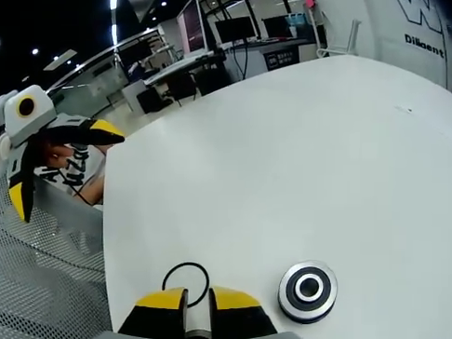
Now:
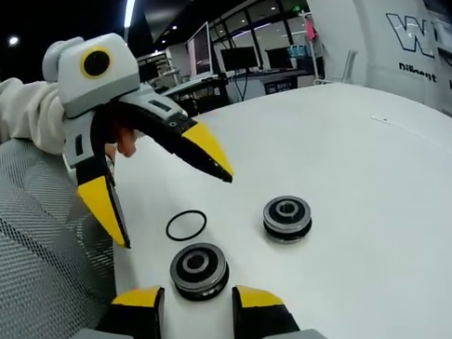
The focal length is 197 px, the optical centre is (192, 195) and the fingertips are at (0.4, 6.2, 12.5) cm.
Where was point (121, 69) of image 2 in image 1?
[42, 107]
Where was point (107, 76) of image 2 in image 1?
[34, 114]
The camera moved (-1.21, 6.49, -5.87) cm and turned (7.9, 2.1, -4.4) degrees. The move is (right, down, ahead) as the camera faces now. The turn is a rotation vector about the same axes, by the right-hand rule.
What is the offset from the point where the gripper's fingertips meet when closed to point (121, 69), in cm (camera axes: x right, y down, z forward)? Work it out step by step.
Match in image 1: (42, 107)
Lens distortion: too large to triangulate
Depth ~ 13.9 cm
Right of the camera ~ -6.2 cm
Down from the camera ~ -11.1 cm
From the fingertips = (right, down, depth) - fingertips = (-6.2, -11.1, 13.9) - (0.4, 6.2, 12.5) = (-6.6, -17.3, 1.4) cm
Between the fingers? no
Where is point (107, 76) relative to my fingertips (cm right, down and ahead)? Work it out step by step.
Match in image 1: (34, 114)
Lens distortion: too large to triangulate
Depth ~ 13.6 cm
Right of the camera ~ -7.3 cm
Down from the camera ~ -10.3 cm
From the fingertips = (right, down, depth) - fingertips = (-7.3, -10.3, 13.6) - (0.4, 6.2, 12.5) = (-7.7, -16.5, 1.1) cm
Between the fingers? no
